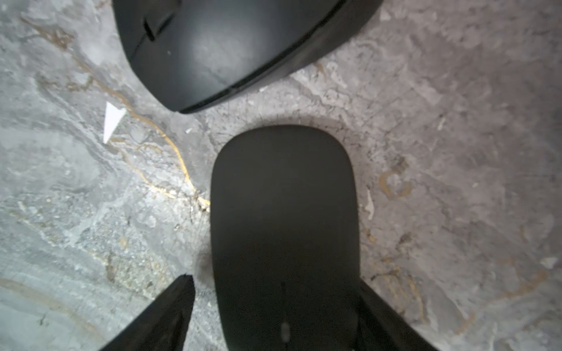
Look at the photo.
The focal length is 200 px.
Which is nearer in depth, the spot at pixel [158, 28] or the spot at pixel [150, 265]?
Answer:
the spot at pixel [158, 28]
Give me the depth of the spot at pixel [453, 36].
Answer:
74 mm
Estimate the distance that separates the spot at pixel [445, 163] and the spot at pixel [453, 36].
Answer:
45 mm
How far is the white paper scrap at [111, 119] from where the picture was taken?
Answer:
92 mm
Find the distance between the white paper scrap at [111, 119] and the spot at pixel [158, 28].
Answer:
53 mm
